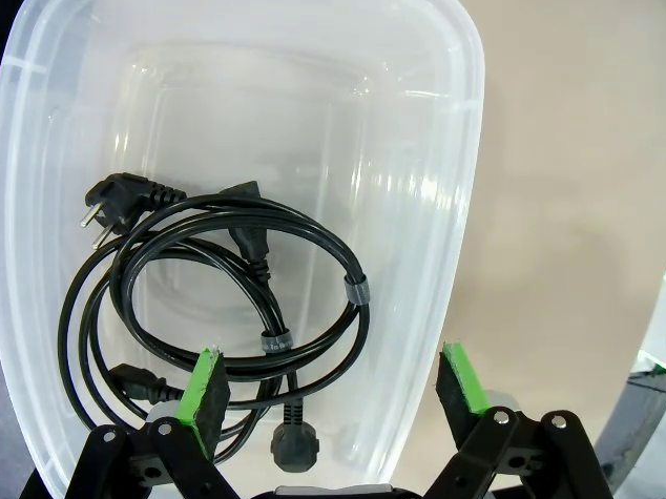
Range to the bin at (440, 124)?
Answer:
around 15 cm
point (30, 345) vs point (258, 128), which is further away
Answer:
point (258, 128)
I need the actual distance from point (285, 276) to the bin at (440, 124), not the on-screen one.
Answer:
around 15 cm
